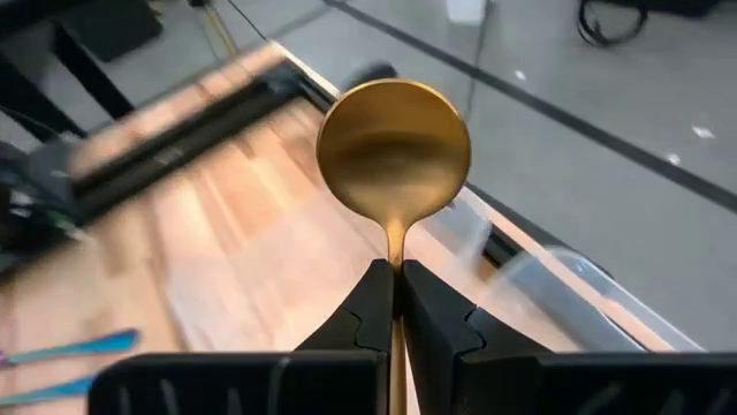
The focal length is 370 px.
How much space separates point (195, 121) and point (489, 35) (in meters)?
1.865

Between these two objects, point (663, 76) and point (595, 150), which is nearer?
point (595, 150)

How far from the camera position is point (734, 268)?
1021 mm

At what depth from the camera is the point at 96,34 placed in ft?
8.638

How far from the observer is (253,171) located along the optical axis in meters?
0.426

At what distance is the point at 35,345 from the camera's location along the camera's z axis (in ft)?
1.135

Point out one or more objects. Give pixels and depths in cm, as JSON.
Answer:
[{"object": "gold spoon", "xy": [393, 146], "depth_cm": 10.3}]

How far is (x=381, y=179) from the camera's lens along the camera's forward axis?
0.103 meters

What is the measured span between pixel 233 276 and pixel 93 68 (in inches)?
47.52

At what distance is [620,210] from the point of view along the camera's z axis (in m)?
1.196

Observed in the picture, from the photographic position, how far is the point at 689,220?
3.698ft

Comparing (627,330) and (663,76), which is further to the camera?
(663,76)

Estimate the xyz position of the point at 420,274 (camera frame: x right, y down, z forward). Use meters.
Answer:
(0.014, 0.016, 0.094)

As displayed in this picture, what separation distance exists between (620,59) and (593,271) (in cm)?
185.2

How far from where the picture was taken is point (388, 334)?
0.064 metres

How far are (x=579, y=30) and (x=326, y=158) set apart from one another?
7.086 feet

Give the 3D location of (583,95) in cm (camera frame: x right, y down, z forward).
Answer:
(90.0, -47.7, 153.7)

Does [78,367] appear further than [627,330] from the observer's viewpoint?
Yes
